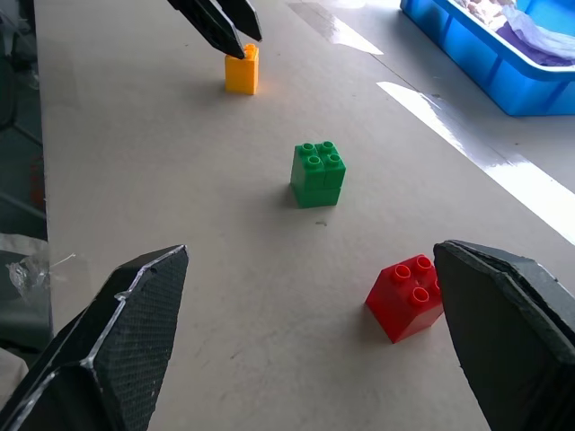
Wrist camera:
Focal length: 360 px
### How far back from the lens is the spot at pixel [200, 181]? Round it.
28 centimeters

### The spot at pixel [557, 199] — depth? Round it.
29 centimeters

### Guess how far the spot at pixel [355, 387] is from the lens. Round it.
18 centimeters

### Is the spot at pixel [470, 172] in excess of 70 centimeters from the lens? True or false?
false

